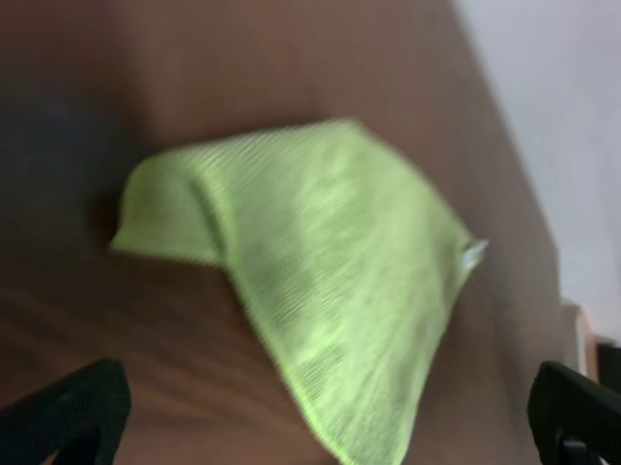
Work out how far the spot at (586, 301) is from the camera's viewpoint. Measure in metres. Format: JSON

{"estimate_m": 1.165}

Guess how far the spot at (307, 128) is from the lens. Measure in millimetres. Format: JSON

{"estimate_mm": 195}

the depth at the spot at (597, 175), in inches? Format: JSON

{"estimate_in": 29.6}

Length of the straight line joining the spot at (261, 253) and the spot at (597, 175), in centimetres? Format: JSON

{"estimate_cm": 80.1}

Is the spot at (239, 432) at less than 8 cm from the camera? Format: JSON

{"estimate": false}

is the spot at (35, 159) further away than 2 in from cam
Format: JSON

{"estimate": true}

